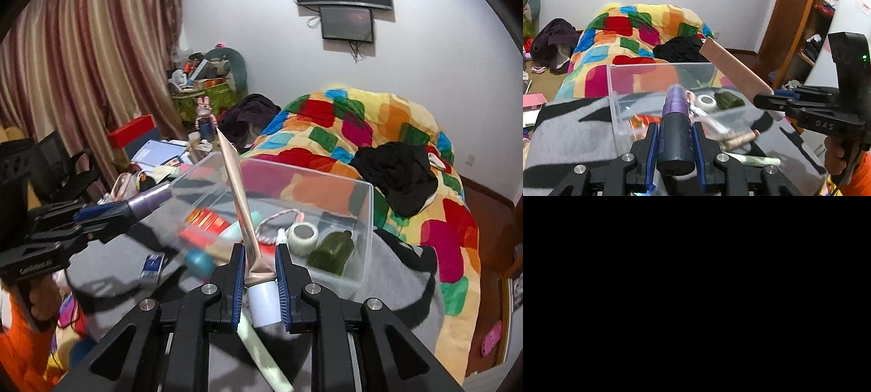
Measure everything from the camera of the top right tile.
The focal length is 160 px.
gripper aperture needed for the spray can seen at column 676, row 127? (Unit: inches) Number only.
0.9
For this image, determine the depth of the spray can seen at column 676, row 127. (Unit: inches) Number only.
4.2
